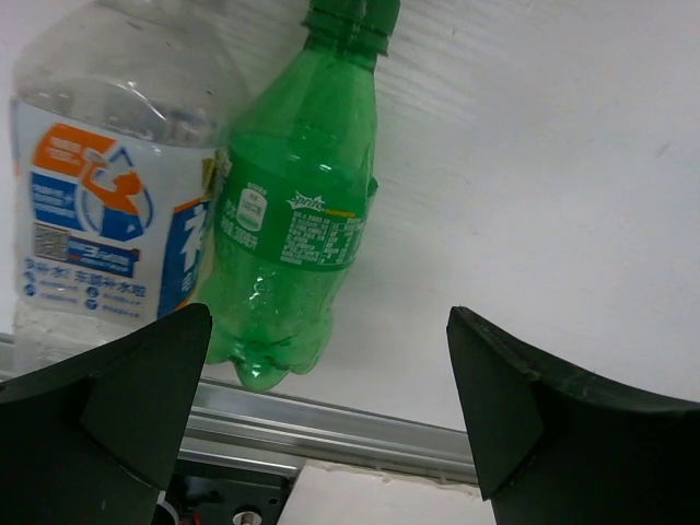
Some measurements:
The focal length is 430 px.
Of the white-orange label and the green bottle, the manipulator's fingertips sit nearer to the green bottle.
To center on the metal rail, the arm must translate right.
